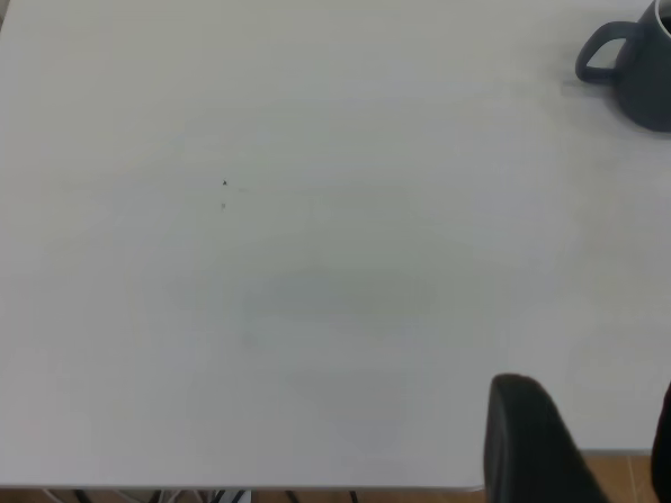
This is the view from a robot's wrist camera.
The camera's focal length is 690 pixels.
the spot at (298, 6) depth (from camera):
62cm.
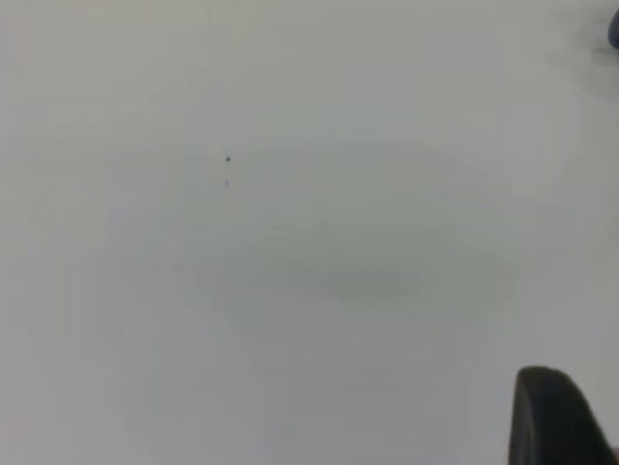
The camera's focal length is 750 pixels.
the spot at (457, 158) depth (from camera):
53cm.
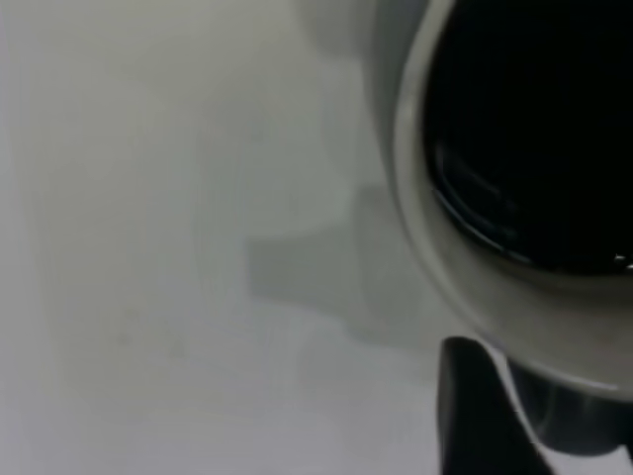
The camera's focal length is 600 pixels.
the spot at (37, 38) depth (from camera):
20cm.
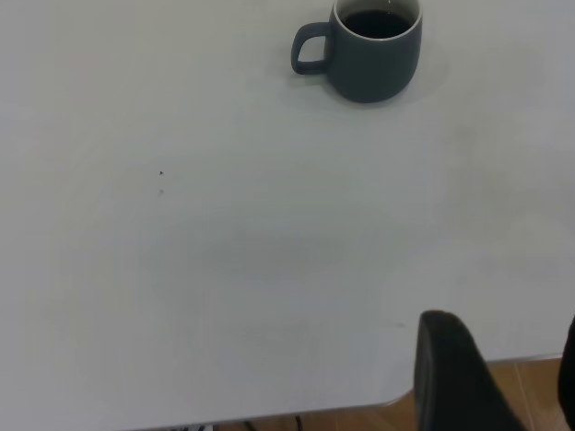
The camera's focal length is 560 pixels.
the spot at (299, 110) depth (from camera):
56cm.
